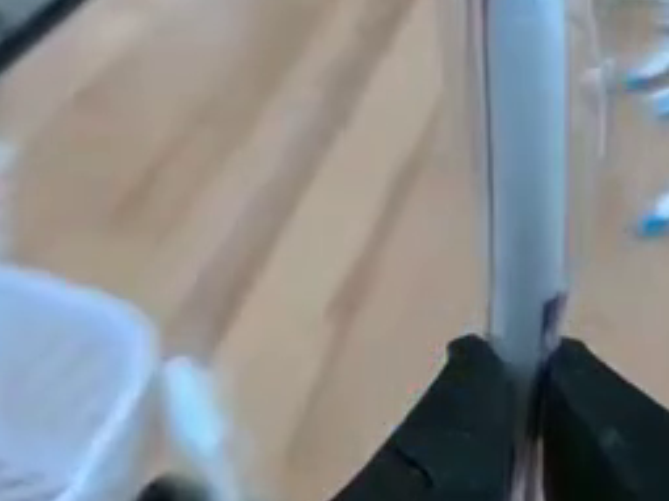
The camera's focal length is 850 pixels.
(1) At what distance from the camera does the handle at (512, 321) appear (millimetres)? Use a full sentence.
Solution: From where the picture was taken, the handle at (512, 321) is about 96 mm away.
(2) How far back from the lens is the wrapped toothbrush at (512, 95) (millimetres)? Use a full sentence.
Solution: Judging by eye, the wrapped toothbrush at (512, 95) is 87 mm from the camera.
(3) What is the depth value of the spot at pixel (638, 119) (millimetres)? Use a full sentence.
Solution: The spot at pixel (638, 119) lies at roughly 488 mm from the camera.
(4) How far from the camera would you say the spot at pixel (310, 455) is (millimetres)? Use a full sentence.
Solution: Judging by eye, the spot at pixel (310, 455) is 327 mm from the camera.
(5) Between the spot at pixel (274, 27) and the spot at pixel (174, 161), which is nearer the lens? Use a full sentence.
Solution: Between the spot at pixel (174, 161) and the spot at pixel (274, 27), the one that comes first in depth is the spot at pixel (174, 161).
